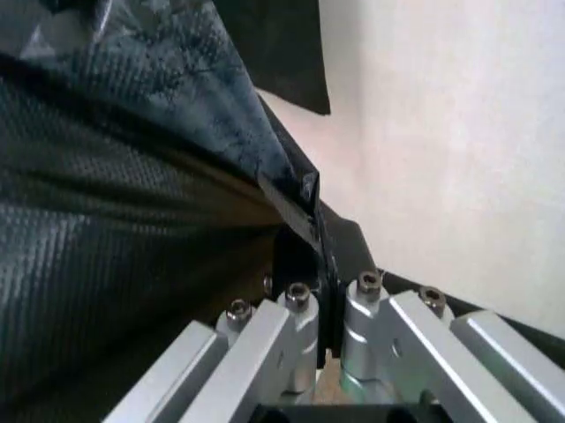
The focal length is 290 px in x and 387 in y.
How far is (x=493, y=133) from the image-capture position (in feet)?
1.024

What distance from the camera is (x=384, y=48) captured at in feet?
1.055

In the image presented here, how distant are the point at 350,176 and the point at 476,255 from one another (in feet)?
0.662

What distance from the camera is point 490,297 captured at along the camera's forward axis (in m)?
0.452

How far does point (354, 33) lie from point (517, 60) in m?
0.159

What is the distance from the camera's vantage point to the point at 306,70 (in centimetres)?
31.7

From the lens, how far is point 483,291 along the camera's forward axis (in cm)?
45.1

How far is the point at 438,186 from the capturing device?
38.5cm

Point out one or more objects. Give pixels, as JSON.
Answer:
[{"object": "bag", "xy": [131, 175]}]

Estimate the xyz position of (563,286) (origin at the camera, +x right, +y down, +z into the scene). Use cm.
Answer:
(37.6, 7.5, 37.6)

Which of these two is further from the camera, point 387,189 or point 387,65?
point 387,189

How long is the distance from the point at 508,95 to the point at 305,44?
0.209 meters

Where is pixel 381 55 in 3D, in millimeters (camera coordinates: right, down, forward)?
(117, -135, 328)

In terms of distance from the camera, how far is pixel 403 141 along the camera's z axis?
37.3 cm

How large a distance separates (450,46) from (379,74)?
0.251 feet

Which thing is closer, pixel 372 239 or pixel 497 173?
pixel 497 173

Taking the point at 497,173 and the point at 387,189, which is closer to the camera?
the point at 497,173

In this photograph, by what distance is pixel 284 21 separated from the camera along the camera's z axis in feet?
0.989
